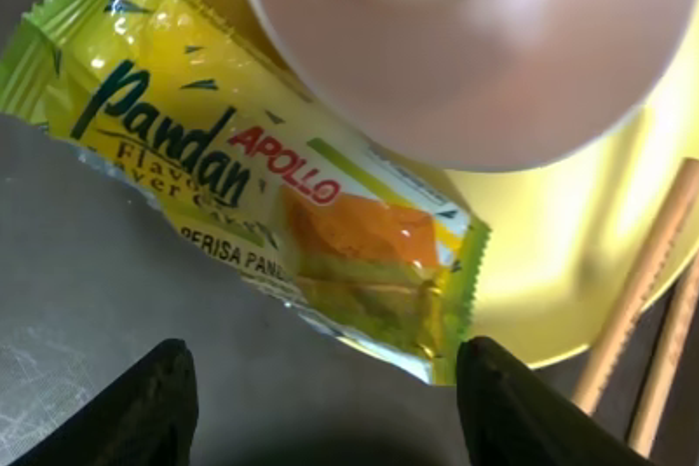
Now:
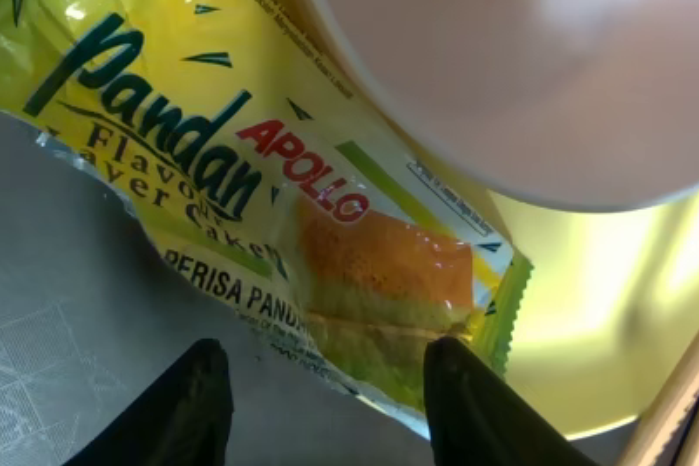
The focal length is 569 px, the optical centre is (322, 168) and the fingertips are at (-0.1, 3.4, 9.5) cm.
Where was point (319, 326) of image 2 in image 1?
[309, 286]
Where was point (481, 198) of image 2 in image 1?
[436, 174]
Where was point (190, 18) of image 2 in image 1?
[182, 56]
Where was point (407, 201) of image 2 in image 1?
[371, 182]
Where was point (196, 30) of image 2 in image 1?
[187, 65]
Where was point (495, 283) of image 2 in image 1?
[457, 245]
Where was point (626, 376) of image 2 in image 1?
[581, 315]
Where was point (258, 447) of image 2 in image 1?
[272, 401]
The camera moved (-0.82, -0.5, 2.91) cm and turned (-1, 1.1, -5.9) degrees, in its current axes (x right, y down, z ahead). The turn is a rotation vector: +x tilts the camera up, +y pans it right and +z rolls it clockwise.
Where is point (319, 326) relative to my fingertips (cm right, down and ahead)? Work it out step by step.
Match in image 1: (309, 286)
Lens distortion: small
Corrected for the turn = (309, 286) rotated by (1, -1.1, 5.9) degrees = (287, 273)
Parallax in y = 273 - 326 = -53 px
Pixels from centre = 273 - 168 = 105 px
Depth = (focal length × move down - pixels from centre × move ahead) / parallax = (569 × (-0.5) - 105 × 2.91) / (-53) = (-284.5 - 305.55) / (-53) = -590.05 / (-53) = 11.1 cm
Right of the camera = (x - centre x) × depth / focal length = (319 - 322) × 11.1 / 569 = -0.1 cm
Down from the camera = (y - centre y) × depth / focal length = (326 - 168) × 11.1 / 569 = 3.1 cm
Offset = (right, down, depth) - fingertips = (-0.1, 3.1, 11.1) - (-0.1, 3.4, 9.5) = (0.0, -0.3, 1.6) cm
Between the fingers? no
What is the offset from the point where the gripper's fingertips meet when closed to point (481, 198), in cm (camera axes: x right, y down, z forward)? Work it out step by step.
Match in image 1: (436, 174)
Lens distortion: small
Corrected for the turn = (436, 174) rotated by (1, -1.1, 5.9) degrees = (424, 175)
Parallax in x = 424 - 481 = -57 px
Pixels from centre = 424 - 322 = 102 px
Depth = (focal length × move right - pixels from centre × move ahead) / parallax = (569 × (-0.82) - 102 × 2.91) / (-57) = (-466.58 - 296.82) / (-57) = -763.4 / (-57) = 13.4 cm
Right of the camera = (x - centre x) × depth / focal length = (481 - 322) × 13.4 / 569 = 3.7 cm
Down from the camera = (y - centre y) × depth / focal length = (198 - 168) × 13.4 / 569 = 0.7 cm
Offset = (right, down, depth) - fingertips = (3.7, 0.7, 13.4) - (-0.1, 3.4, 9.5) = (3.8, -2.7, 3.9) cm
Between the fingers? no
